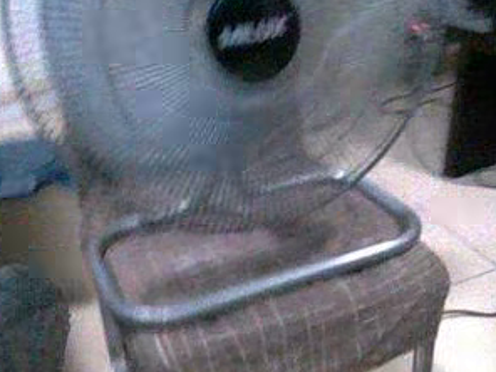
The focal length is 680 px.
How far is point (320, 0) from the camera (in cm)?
63.6
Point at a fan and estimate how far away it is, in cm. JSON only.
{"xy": [222, 17], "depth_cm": 61.5}
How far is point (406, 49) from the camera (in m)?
0.695
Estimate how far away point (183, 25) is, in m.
0.623
